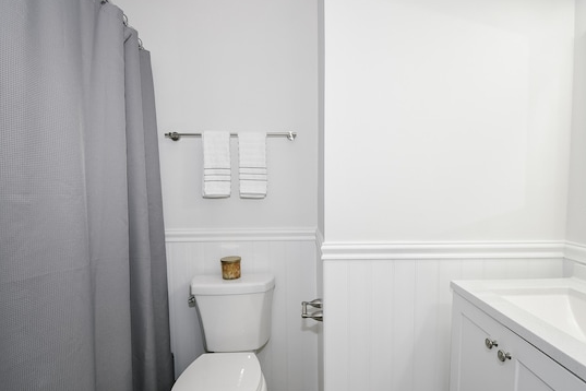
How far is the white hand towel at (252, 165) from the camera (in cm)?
155.2
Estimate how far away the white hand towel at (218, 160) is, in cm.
153.2
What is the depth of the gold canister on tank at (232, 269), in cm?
151.7
